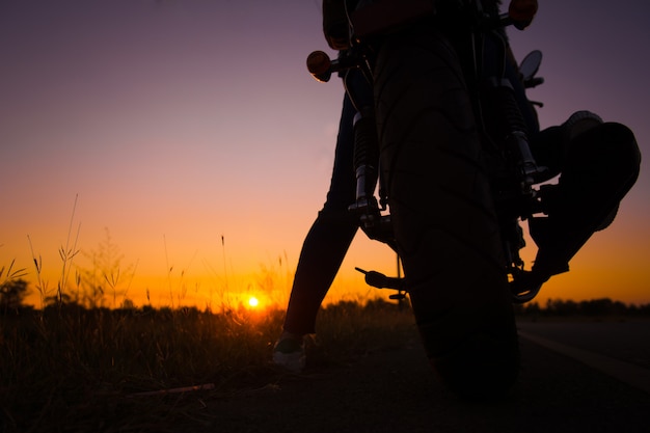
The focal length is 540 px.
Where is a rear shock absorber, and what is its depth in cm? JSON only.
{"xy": [366, 155], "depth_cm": 112.2}
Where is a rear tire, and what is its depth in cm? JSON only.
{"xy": [445, 215], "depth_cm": 83.6}
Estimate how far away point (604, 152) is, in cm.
87.8
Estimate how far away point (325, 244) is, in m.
1.370
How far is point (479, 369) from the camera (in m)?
0.822
